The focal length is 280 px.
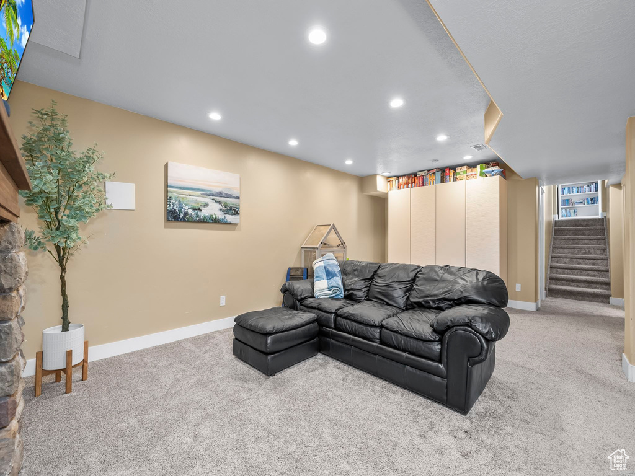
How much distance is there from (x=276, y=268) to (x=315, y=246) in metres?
0.70

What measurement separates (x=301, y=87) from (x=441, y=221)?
11.6 ft

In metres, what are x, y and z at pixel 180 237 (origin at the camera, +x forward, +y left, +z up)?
(3.23, 1.57, 0.01)

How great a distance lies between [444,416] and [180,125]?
369 centimetres

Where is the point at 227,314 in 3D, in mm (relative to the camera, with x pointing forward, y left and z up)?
(3646, 1157, -989)

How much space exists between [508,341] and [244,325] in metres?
2.90

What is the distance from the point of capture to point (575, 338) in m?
3.27

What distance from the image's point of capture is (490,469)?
1377 millimetres

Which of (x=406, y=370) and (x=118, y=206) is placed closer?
(x=406, y=370)

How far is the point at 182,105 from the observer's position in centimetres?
275

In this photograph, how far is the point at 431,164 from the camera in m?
4.82

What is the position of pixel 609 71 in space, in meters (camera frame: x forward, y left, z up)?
(1.71, -1.77, 1.01)

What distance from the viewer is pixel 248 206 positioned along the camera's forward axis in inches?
152

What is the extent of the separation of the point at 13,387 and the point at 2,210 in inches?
28.4

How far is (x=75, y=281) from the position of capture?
2564 millimetres

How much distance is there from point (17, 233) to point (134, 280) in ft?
5.82

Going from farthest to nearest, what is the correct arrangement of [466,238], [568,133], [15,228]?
1. [466,238]
2. [568,133]
3. [15,228]

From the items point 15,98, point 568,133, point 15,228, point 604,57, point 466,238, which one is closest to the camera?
point 15,228

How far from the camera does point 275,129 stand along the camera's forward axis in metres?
3.31

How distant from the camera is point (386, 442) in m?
1.56

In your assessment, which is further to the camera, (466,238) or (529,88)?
(466,238)

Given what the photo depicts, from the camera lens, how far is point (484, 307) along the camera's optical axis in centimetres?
217
